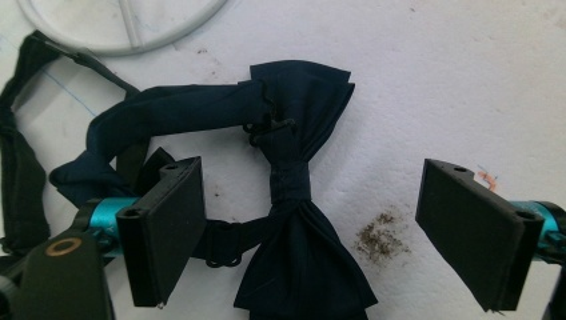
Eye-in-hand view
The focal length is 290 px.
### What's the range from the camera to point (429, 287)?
122 millimetres

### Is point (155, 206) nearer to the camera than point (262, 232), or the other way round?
point (155, 206)

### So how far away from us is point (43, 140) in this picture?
146 millimetres

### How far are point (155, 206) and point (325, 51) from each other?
117 millimetres

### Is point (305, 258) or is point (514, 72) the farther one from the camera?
point (514, 72)

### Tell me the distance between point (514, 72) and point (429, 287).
111 millimetres

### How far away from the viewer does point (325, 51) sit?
148 millimetres

